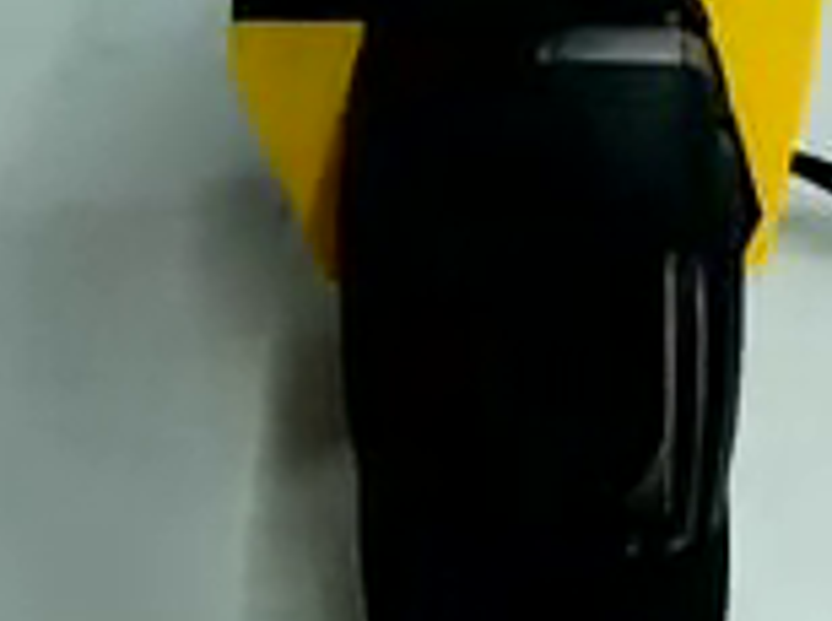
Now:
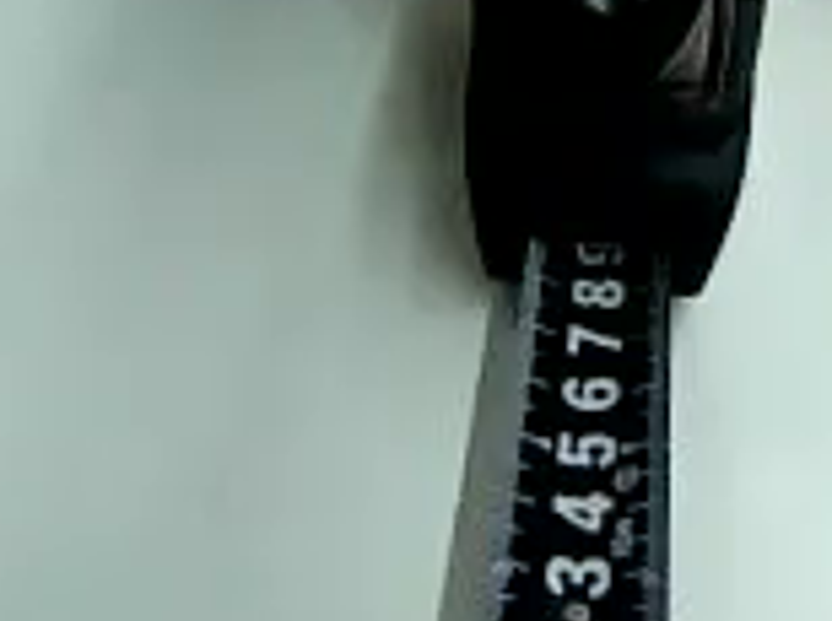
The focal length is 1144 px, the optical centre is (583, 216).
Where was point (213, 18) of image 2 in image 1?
[60, 345]
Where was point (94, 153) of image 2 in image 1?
out of view
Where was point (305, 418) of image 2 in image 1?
out of view
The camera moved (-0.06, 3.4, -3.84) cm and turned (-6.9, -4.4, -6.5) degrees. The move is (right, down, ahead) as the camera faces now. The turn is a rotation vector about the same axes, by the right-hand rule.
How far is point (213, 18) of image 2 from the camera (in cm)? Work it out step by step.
Match in image 1: (60, 345)
Lens distortion: too large to triangulate
Estimated depth ≈ 24.6 cm
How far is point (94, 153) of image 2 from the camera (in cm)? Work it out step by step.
Match in image 1: out of view, so can't triangulate
Estimated depth ≈ 21.4 cm
